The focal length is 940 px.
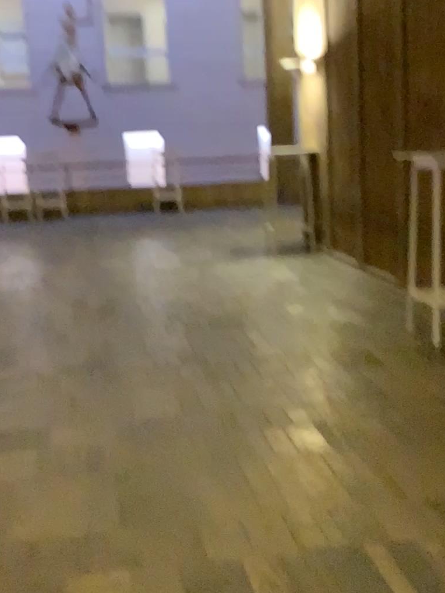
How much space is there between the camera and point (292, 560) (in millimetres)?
3059

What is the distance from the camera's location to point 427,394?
4.83 m

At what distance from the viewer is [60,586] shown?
295 cm

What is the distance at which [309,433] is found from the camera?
4308 mm

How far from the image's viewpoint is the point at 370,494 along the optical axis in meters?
3.57

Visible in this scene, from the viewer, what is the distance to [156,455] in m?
4.12

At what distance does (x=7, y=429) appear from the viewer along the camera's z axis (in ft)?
15.0

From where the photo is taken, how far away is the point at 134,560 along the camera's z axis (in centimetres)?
311
